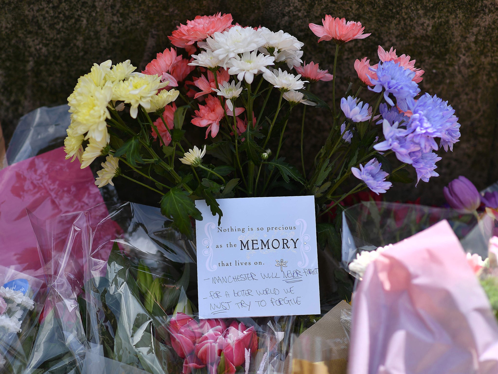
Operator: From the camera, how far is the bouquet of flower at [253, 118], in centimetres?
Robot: 54.7 centimetres
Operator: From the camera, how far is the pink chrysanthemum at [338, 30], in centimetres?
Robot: 53.1 centimetres
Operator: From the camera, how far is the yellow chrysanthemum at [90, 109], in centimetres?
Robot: 45.9 centimetres
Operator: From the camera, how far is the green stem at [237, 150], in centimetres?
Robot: 53.6 centimetres
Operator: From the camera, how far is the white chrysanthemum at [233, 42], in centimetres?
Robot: 49.5 centimetres
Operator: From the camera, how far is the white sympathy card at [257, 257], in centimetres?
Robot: 54.6 centimetres
